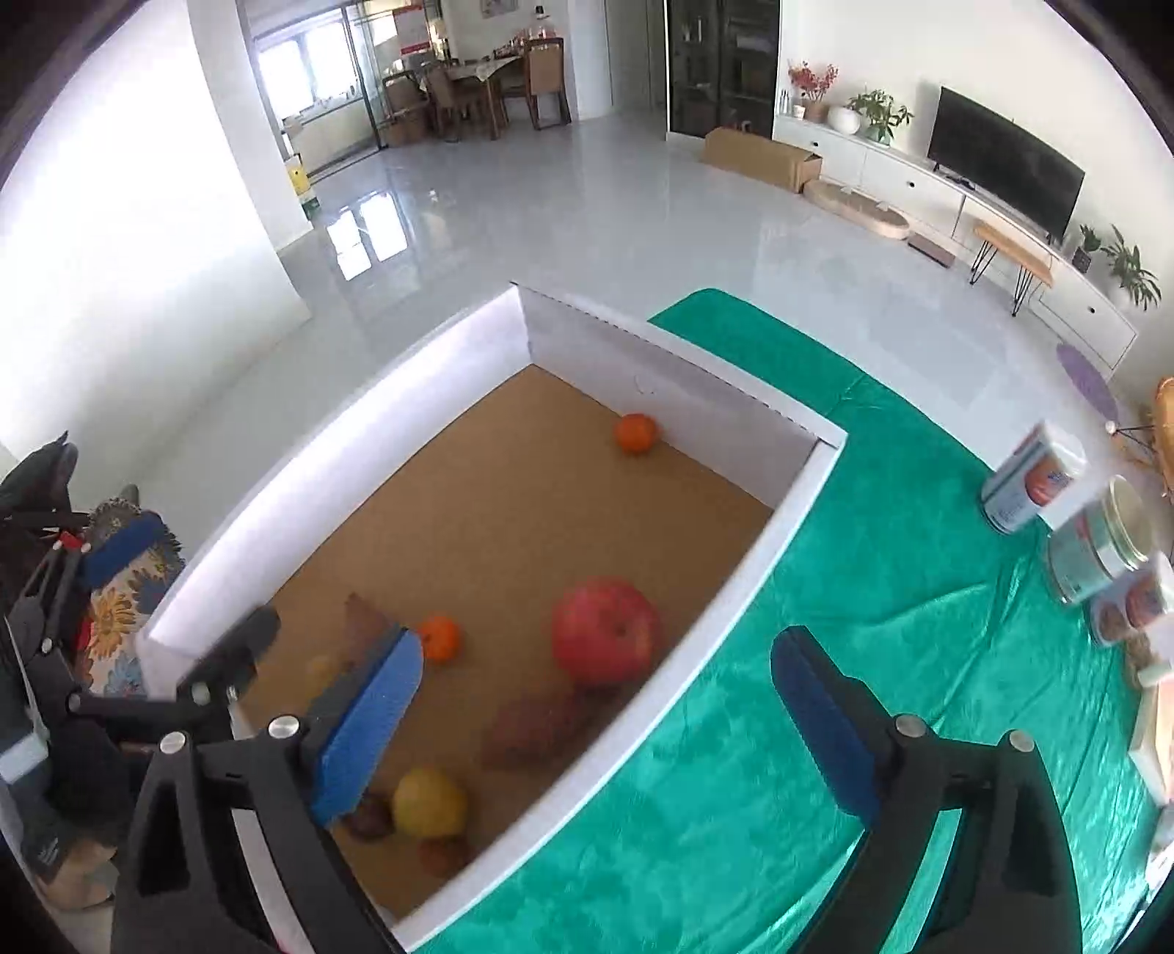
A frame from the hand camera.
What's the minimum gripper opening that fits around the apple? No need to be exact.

About 6 cm

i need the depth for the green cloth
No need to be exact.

About 29 cm

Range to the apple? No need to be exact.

About 25 cm

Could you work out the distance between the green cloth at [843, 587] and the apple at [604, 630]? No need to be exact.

About 18 cm

